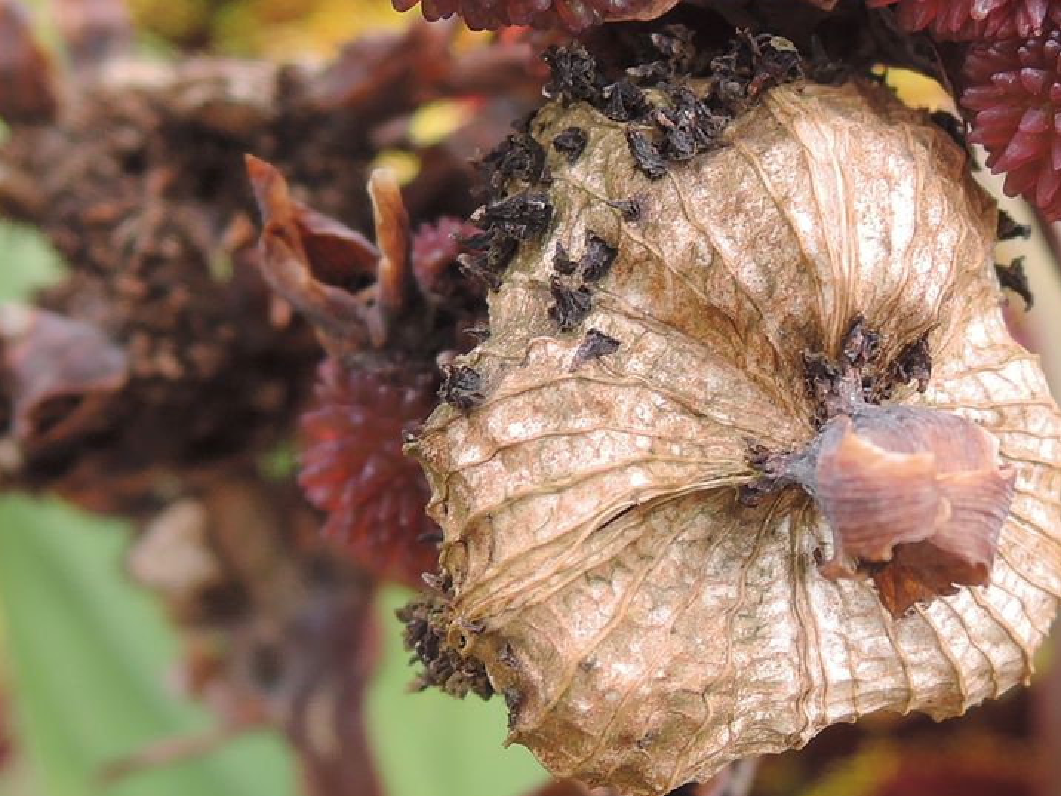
Operator: Does the point at x=560, y=423 appear closer to the camera than the point at x=243, y=320 in this picture?
Robot: Yes
Operator: What distance is the papery seed pod husk at pixel x=704, y=426 from the camera at?
Robot: 112 millimeters
Operator: What distance is the point at x=771, y=242 from the camera at?
Robot: 112 millimeters
